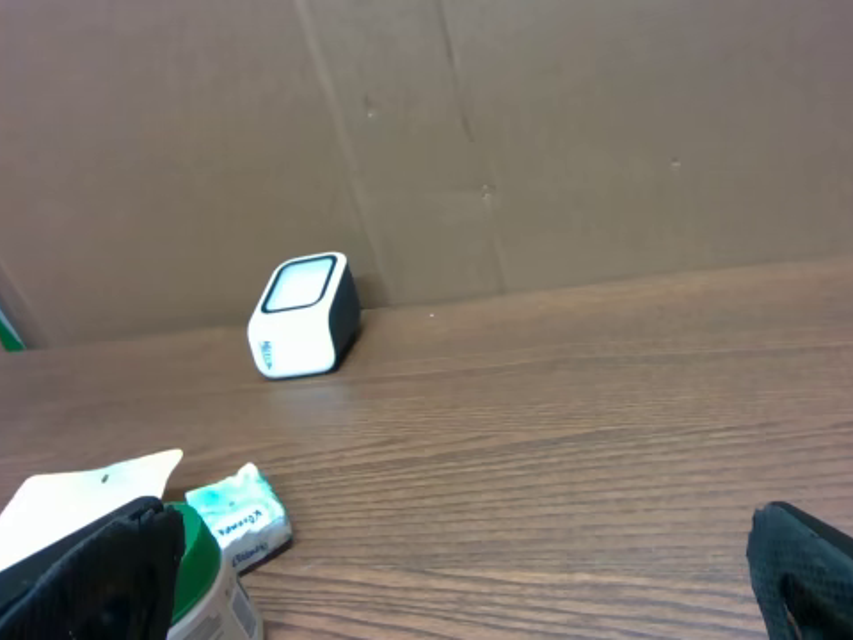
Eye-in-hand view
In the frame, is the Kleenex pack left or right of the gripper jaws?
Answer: left
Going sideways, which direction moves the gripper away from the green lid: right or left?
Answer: right
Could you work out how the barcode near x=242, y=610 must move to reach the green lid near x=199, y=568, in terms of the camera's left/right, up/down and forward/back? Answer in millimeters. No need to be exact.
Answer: left 9; up 33; back 26
